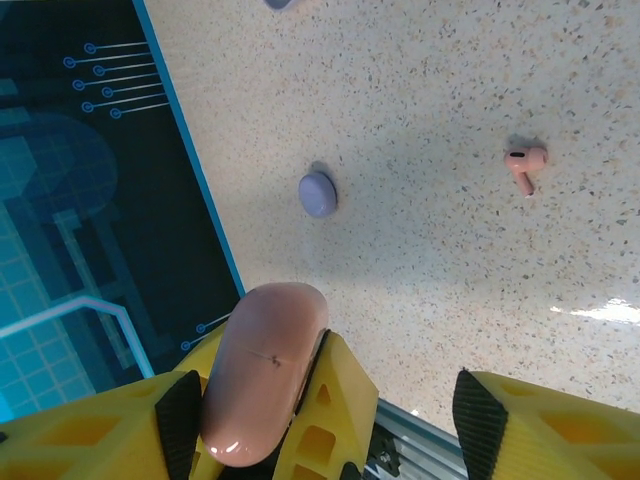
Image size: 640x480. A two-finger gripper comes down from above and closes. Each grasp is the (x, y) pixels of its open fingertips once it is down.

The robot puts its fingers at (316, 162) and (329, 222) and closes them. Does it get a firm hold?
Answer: Yes

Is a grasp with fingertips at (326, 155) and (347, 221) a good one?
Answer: No

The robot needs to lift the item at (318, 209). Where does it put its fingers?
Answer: [[311, 163], [333, 224]]

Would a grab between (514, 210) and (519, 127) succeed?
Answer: Yes

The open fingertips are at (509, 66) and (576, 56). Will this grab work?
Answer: No

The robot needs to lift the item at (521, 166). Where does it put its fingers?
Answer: [[501, 160], [560, 159]]

